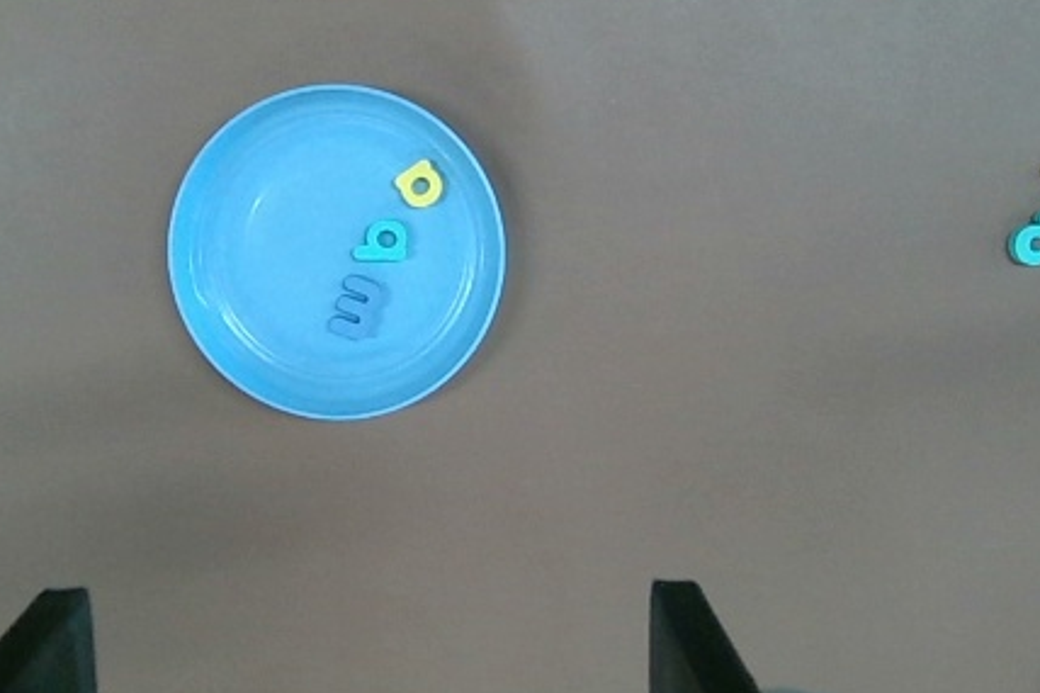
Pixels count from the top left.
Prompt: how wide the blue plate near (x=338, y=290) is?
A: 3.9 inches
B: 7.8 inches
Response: B

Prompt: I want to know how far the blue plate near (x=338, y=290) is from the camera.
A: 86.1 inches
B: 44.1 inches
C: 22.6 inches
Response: C

